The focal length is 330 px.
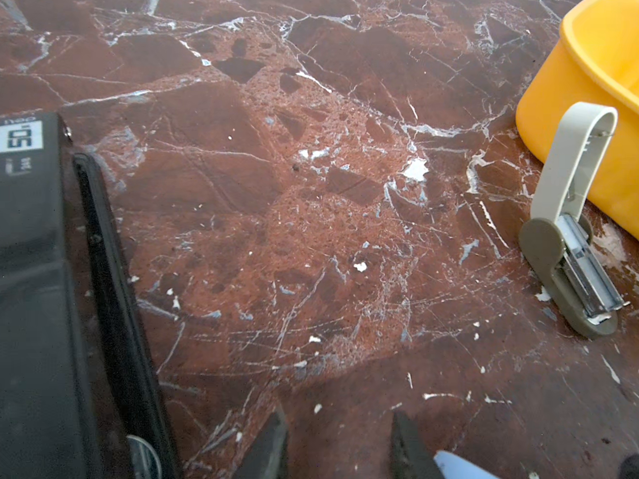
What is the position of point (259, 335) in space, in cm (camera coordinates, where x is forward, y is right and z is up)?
(14.3, -2.5, -3.9)

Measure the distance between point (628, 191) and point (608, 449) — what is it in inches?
5.53

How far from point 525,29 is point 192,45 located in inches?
12.80

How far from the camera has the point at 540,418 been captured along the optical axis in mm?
146

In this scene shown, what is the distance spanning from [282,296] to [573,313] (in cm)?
15.3

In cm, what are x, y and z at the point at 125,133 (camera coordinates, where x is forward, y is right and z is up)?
(18.1, -10.2, 5.2)

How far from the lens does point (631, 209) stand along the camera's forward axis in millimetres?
197

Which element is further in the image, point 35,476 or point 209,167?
point 209,167

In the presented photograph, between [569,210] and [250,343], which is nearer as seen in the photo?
[250,343]

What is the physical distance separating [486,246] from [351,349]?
102mm

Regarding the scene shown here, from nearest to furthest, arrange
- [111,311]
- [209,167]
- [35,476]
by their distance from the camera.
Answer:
[35,476]
[111,311]
[209,167]

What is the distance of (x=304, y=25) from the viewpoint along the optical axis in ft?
0.849

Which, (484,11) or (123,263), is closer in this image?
(123,263)

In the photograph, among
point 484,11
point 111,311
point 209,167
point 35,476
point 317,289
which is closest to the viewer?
point 35,476

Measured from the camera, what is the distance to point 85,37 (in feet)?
0.687

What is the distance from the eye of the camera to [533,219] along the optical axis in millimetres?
178

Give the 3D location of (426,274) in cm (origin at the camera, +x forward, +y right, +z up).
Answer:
(17.1, 5.7, -1.7)

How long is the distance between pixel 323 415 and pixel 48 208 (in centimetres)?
11.6

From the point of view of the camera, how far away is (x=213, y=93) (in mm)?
207

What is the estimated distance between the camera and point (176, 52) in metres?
0.217

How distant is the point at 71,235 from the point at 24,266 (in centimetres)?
1.6

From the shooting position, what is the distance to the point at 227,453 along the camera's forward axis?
0.122m

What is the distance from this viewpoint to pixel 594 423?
149 mm
